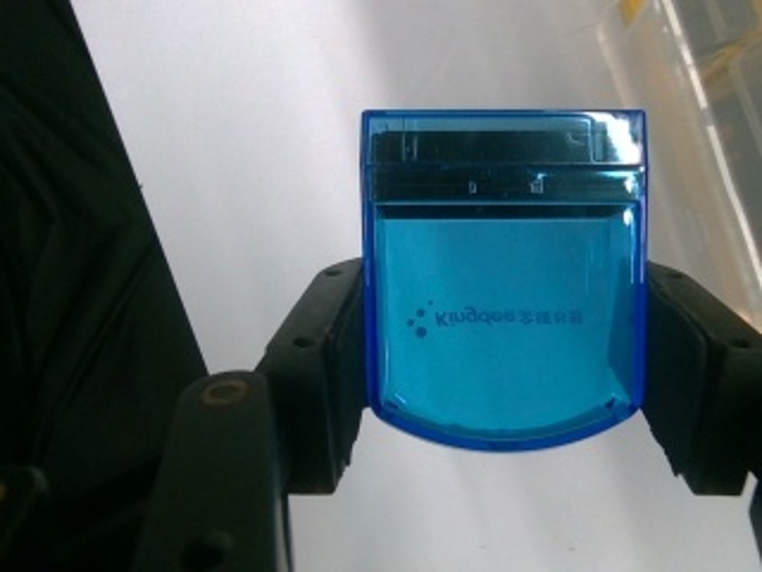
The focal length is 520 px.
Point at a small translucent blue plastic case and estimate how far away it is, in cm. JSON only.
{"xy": [503, 191], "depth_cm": 8.7}
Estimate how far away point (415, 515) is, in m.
0.317
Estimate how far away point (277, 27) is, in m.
0.308
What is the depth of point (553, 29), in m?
0.307
